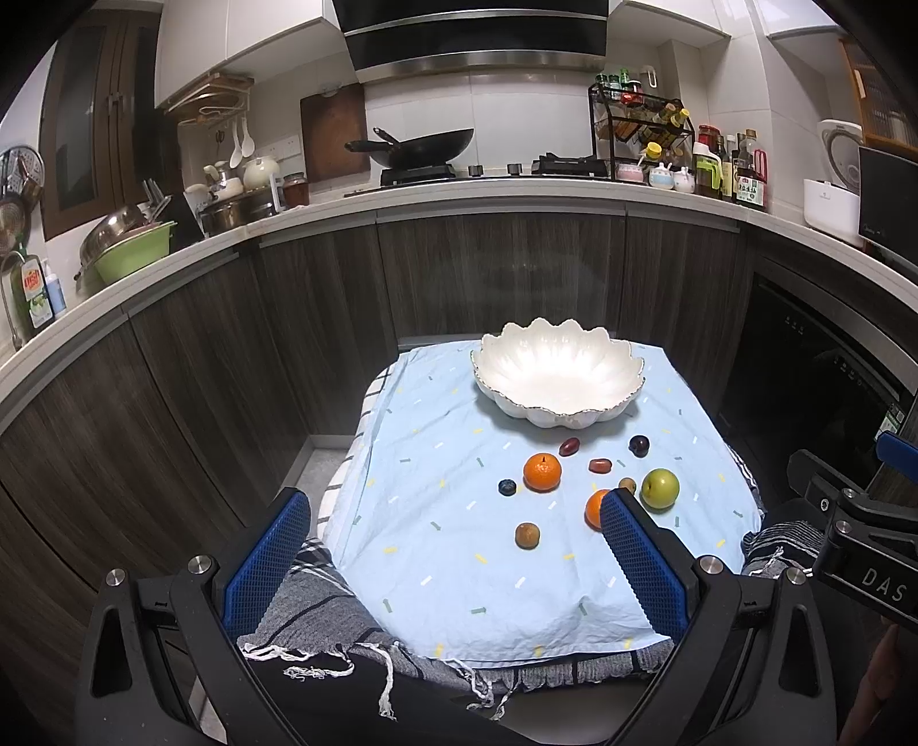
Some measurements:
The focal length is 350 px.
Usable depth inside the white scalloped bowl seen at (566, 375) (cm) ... 6 centimeters
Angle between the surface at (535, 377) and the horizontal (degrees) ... 5°
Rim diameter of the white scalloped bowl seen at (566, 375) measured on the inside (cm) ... 27 centimeters
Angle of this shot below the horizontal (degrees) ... 31°
